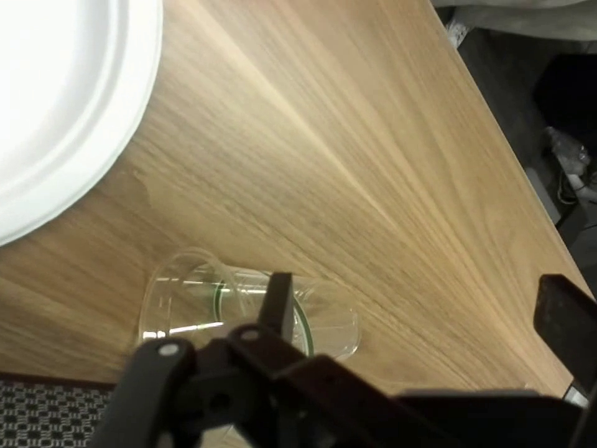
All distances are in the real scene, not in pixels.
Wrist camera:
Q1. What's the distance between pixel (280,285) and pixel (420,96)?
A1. About 23.1 centimeters, straight-line.

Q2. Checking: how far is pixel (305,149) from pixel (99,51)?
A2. It's about 12.4 centimeters.

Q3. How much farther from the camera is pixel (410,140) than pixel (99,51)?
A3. It's 12.4 centimeters deeper.

